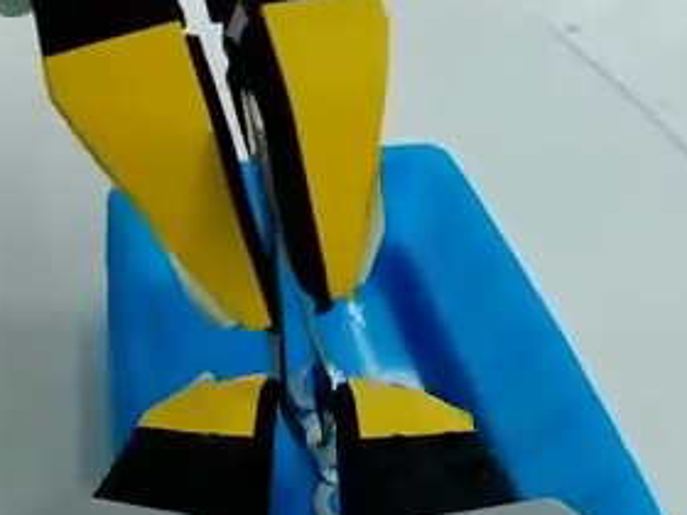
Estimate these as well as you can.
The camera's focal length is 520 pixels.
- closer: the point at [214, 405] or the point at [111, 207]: point at [214, 405]
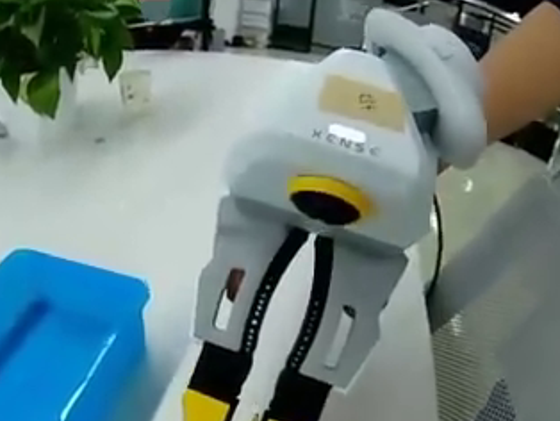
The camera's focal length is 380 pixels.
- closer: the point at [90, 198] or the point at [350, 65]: point at [350, 65]
